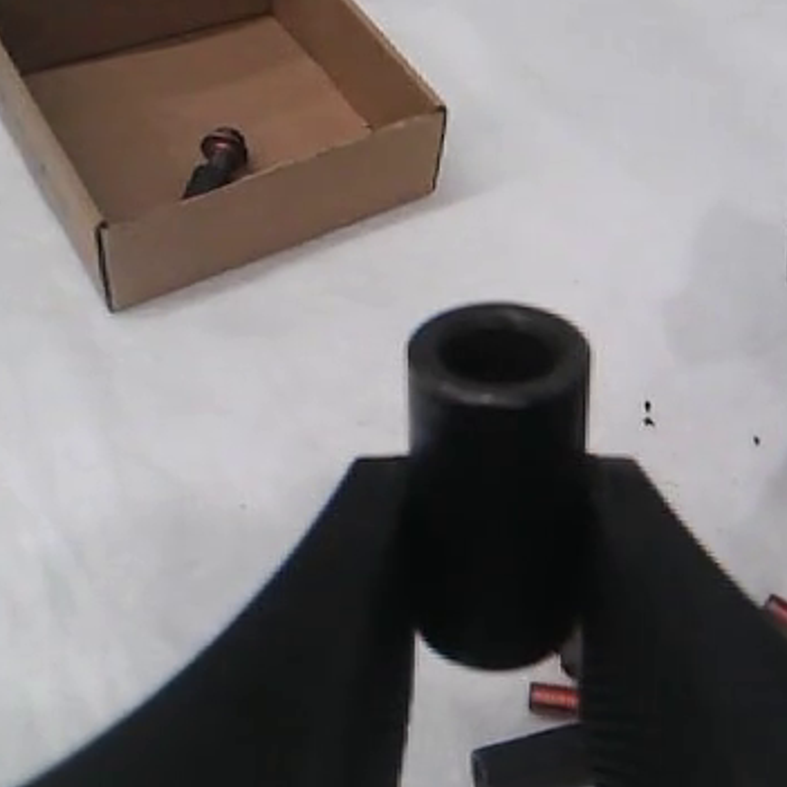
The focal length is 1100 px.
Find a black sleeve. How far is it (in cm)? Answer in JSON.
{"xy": [501, 409], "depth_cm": 9.6}
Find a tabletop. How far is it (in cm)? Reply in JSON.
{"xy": [34, 489], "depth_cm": 37.2}
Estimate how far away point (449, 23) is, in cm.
57.8
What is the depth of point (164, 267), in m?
0.42
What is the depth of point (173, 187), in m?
0.47
